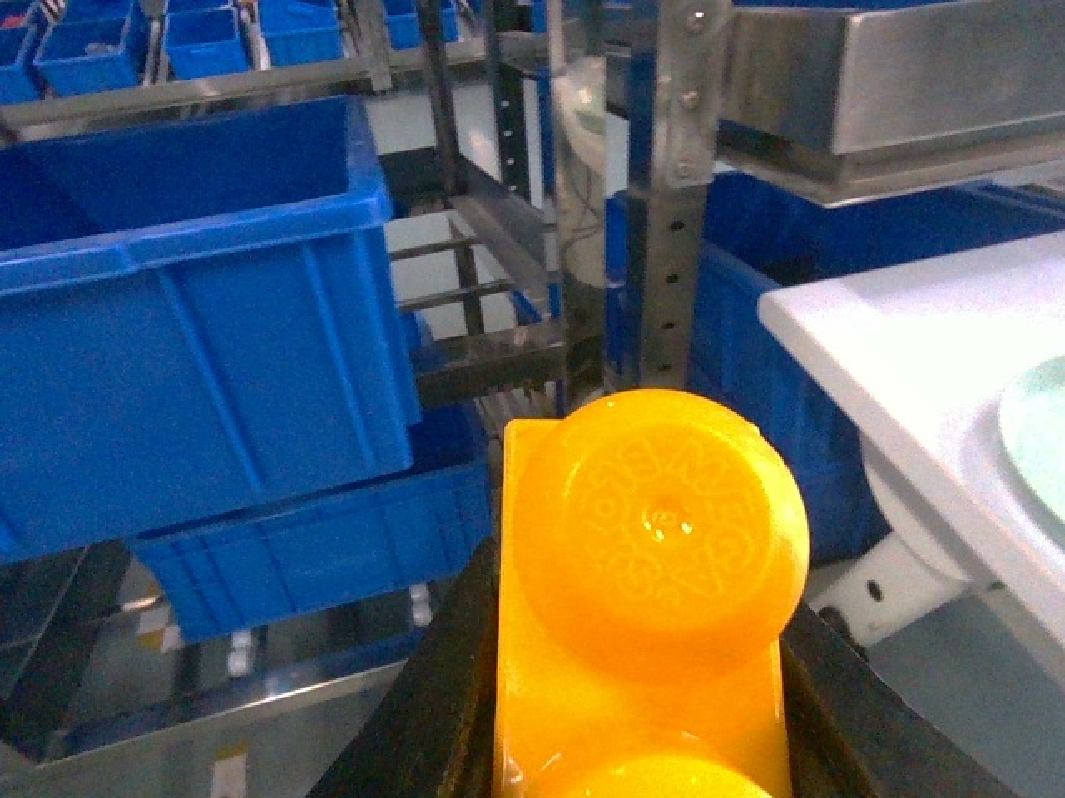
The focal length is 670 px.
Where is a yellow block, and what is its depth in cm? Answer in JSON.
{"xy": [641, 600], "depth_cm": 6.5}
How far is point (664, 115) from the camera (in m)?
0.490
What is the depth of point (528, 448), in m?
0.083
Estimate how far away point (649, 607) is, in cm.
6.5
